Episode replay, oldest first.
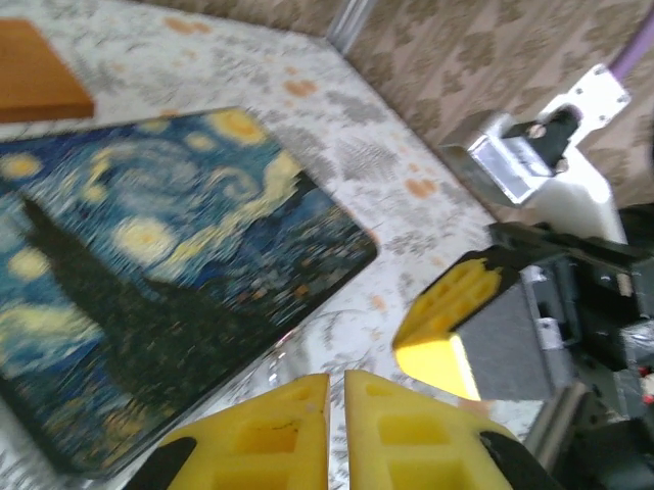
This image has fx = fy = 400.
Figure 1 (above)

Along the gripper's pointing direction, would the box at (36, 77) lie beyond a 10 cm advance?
Yes

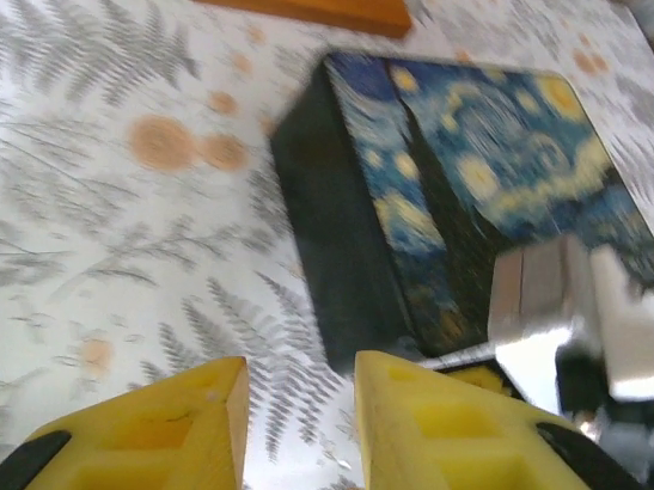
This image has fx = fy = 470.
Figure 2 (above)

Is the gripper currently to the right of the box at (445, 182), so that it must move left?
No

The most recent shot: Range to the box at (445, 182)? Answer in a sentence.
It's about 26.2 cm away.

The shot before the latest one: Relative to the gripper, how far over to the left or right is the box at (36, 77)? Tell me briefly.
Best guess: 25.8 cm to the left.

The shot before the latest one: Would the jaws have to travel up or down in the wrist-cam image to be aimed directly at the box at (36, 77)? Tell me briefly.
Needs to go up.

